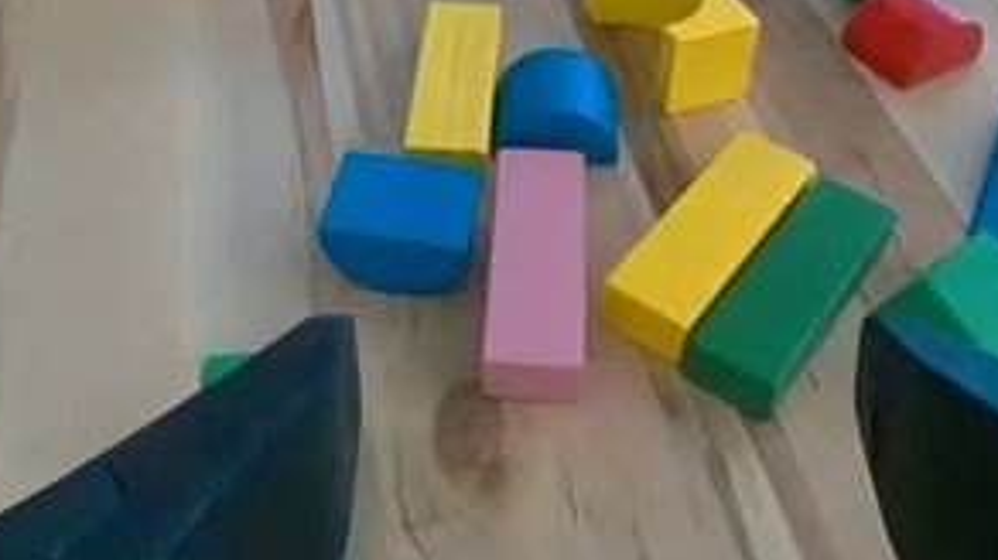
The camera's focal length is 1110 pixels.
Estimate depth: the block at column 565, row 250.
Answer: About 28.8cm
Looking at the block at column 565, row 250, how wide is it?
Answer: About 2.5cm
